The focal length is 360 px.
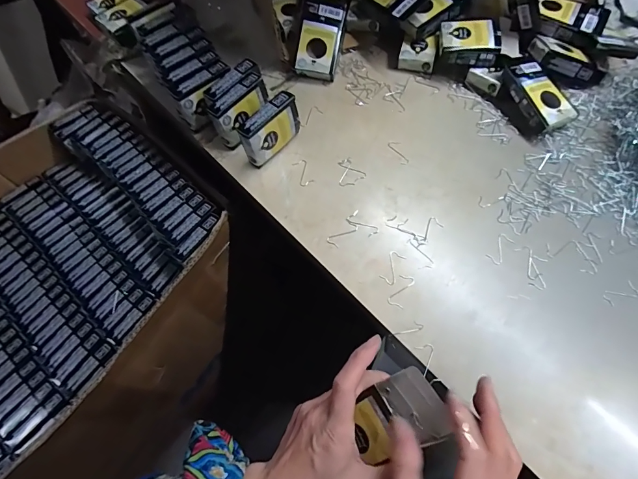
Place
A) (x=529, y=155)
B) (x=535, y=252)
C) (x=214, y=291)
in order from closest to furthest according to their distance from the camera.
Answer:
(x=535, y=252)
(x=529, y=155)
(x=214, y=291)

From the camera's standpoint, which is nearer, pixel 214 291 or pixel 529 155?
pixel 529 155

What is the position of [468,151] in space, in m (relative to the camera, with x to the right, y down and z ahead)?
(0.181, -0.106, 0.430)

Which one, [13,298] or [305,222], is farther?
[13,298]

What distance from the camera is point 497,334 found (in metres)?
0.341

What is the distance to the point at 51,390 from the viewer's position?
0.454m

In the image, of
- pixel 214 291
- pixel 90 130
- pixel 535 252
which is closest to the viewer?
pixel 535 252

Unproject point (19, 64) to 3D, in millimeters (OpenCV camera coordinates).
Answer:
(-777, -457, 985)

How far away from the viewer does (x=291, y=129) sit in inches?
16.95

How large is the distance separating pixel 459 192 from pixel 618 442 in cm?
26.7

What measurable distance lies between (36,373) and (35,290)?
12.1cm

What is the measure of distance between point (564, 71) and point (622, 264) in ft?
0.808

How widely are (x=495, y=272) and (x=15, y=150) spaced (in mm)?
710

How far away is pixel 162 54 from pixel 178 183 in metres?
0.156

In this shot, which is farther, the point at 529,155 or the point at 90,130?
the point at 90,130

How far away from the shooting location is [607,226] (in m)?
0.377

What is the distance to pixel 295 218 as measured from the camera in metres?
0.406

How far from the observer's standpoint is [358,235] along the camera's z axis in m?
0.393

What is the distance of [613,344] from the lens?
33.4 centimetres

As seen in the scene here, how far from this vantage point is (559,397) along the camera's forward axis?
0.318 m

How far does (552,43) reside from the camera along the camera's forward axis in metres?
0.442

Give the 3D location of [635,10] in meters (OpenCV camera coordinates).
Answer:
(0.429, -0.311, 0.476)

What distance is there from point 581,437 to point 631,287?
15.7 centimetres
